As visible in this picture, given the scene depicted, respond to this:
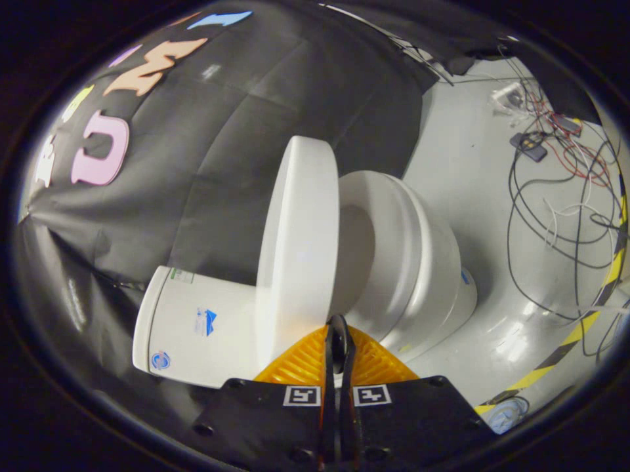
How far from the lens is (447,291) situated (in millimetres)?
195

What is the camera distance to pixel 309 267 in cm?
13.1

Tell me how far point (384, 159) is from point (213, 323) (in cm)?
78.0

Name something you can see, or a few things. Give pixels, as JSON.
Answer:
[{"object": "small dark box", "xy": [529, 147]}]

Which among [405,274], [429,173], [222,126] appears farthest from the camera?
[429,173]

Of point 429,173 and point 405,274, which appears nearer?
point 405,274

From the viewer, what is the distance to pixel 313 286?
131 mm

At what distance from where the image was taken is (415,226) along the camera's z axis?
7.27 inches

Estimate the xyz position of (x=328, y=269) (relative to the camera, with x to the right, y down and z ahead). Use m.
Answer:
(0.008, 0.024, 0.133)

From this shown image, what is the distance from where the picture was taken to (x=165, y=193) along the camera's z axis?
0.55 m

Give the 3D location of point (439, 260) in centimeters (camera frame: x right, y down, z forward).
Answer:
(11.8, 2.6, 18.0)

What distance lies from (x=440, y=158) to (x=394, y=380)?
0.79m

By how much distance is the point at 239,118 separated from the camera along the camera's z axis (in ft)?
1.68

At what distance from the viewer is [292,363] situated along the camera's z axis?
9.2 centimetres

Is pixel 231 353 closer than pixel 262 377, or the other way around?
pixel 262 377

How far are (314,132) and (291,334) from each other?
64.0 cm

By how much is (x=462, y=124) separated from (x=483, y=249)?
1.794ft

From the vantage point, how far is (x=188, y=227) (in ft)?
2.03
